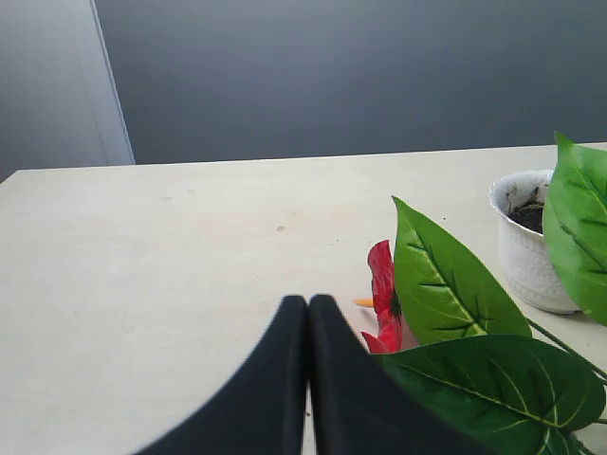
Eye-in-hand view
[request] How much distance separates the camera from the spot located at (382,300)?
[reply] 35.6 cm
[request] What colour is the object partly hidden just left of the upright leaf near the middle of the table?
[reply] red, with some orange beside it
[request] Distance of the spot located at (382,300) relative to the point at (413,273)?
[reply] 11.5 cm
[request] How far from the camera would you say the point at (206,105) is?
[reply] 100.6 cm
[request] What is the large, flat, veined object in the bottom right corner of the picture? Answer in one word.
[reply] leaf
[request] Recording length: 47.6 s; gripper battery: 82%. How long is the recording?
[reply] The recording is 47.6 s long.
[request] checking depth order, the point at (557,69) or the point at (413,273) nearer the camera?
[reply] the point at (413,273)
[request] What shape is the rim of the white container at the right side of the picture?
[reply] round
